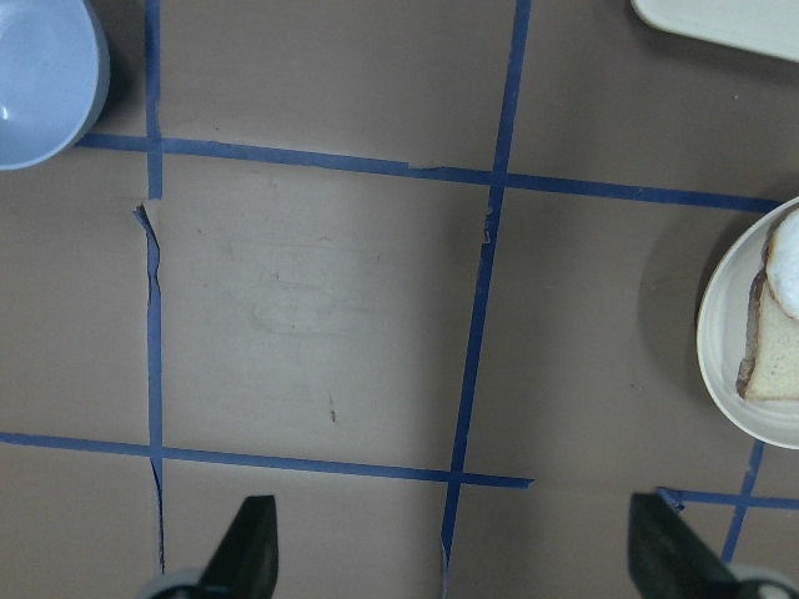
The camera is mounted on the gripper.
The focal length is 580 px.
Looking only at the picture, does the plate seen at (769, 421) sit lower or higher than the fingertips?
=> The plate seen at (769, 421) is higher in the picture.
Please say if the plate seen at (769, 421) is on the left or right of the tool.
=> Hmm, right.
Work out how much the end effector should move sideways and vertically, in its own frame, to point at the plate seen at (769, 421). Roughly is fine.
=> It's 263 mm to the right and 64 mm down in the gripper's frame.
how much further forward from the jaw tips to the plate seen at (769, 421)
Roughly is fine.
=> About 274 mm.
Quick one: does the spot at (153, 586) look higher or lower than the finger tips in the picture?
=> In the picture, the spot at (153, 586) appears lower than the finger tips.
